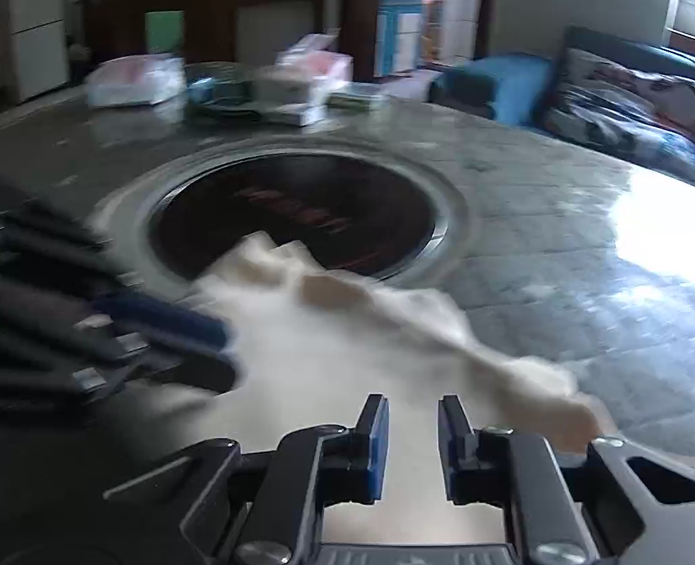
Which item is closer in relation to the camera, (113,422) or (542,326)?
(113,422)

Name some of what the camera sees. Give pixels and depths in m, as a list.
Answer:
- hob (296, 222): 0.389 m
- garment (330, 344): 0.251 m

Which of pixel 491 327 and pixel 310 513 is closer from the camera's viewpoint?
pixel 310 513

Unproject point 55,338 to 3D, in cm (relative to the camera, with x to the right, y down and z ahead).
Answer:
(-9.2, 1.7, 13.8)

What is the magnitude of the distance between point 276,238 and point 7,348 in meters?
0.256

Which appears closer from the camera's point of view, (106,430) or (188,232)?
(106,430)

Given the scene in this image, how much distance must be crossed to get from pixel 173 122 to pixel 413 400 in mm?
533

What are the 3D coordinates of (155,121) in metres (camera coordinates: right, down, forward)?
(-0.253, -0.206, 0.601)

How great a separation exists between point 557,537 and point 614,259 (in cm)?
34.9

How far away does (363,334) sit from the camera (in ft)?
0.835

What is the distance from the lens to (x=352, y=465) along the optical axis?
0.094m

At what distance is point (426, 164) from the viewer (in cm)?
48.7

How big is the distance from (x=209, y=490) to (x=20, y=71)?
4453mm

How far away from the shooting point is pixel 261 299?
0.276 metres

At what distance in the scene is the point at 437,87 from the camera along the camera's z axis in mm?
1418

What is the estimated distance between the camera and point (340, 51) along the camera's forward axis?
2545mm

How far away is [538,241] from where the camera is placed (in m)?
0.373

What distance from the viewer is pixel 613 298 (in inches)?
12.28
